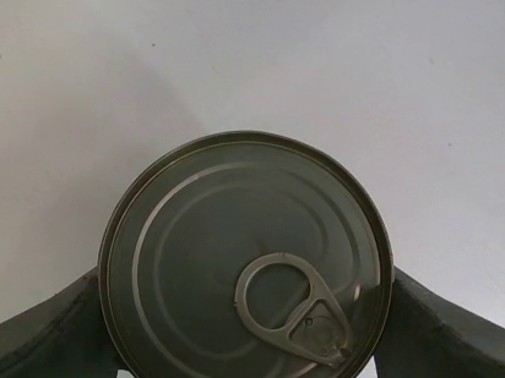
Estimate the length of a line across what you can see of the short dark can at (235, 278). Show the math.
Real size ~ 7.2 cm
Opposite edges: (99, 278), (392, 278)
Apparent size = 392 - 99 = 293 px
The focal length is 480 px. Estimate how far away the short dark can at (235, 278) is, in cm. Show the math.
Distance = focal length * real size / apparent size = 480 * 7.2 / 293 = 11.8 cm
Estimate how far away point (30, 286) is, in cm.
22.4
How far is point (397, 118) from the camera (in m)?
0.247
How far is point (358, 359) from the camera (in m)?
0.114
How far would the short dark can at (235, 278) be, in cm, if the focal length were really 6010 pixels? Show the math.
Distance = focal length * real size / apparent size = 6010 * 7.2 / 293 = 147.7 cm
